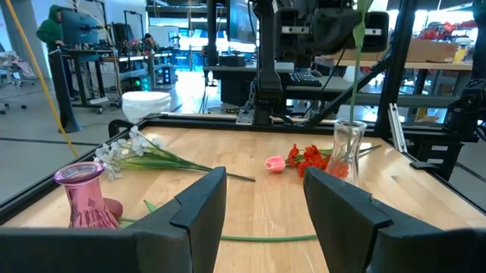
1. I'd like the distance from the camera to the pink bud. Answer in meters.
The depth is 0.506 meters.
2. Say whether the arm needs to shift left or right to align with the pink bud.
I'm going with right.
